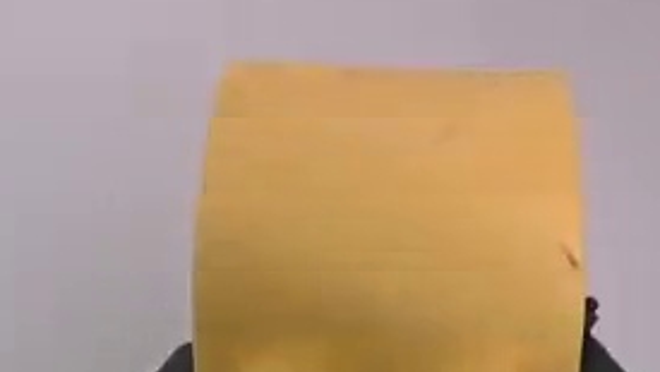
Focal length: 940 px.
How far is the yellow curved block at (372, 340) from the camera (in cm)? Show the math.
True size ≈ 3.3 cm
Opposite edges: (195, 340), (579, 340)
Apparent size = 579 − 195 = 384 px
Distance from the camera = focal length × true size ÷ apparent size = 940 × 3.3 ÷ 384 = 8.1 cm
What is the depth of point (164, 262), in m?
0.233
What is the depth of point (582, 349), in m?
0.080
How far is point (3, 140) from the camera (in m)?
0.236
